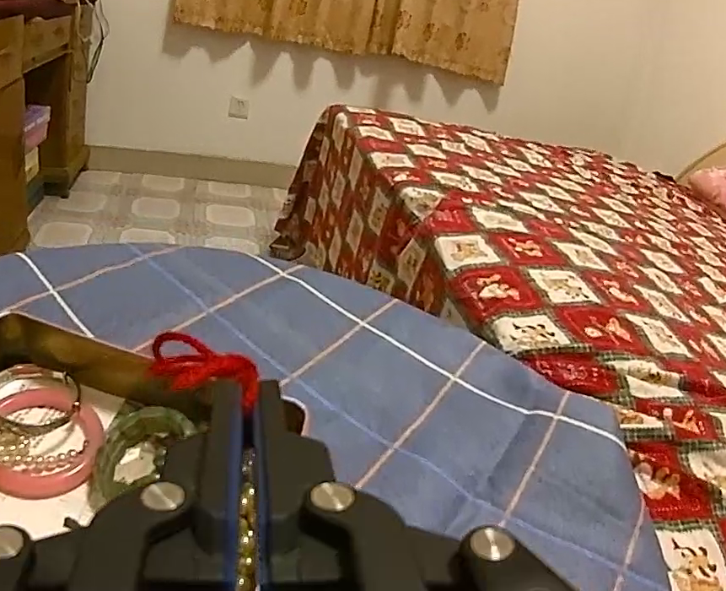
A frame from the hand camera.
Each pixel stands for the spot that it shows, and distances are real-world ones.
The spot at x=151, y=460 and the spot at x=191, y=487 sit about 21.5 centimeters from each other.
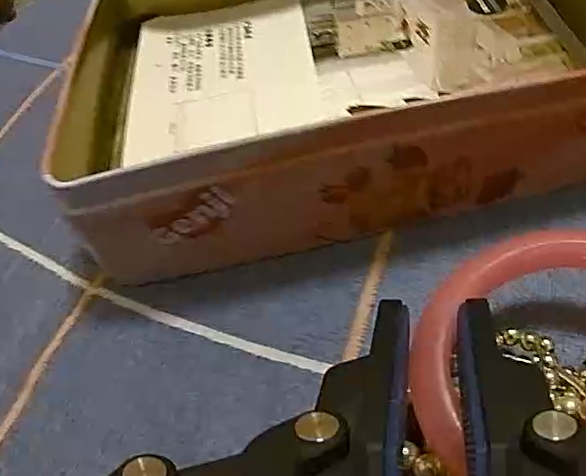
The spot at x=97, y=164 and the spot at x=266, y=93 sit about 7.5 centimeters from each other.
